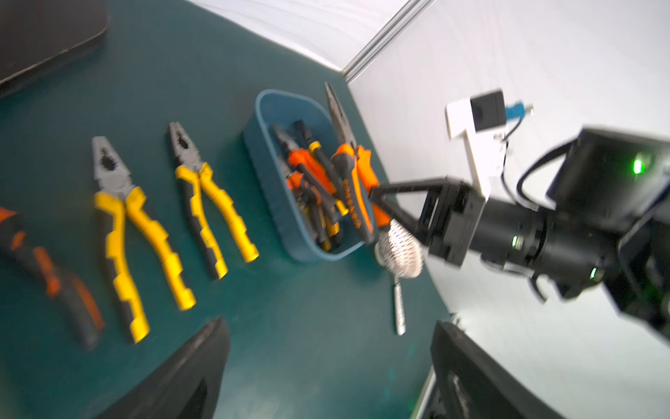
Operator: Ignoring the half of the frame that the pliers at (119, 198) is in, which half remains to look at, left or right?
Robot: Right.
Operator: To close the horizontal gap between the pliers at (119, 198) and the gripper by moving only the pliers at (119, 198), should it be shifted left or right?
Robot: Right.
